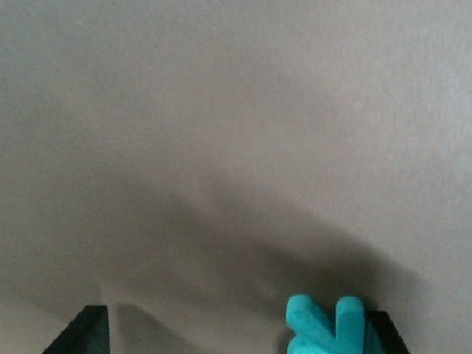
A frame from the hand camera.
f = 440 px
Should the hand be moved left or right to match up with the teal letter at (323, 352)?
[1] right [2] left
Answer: [1]
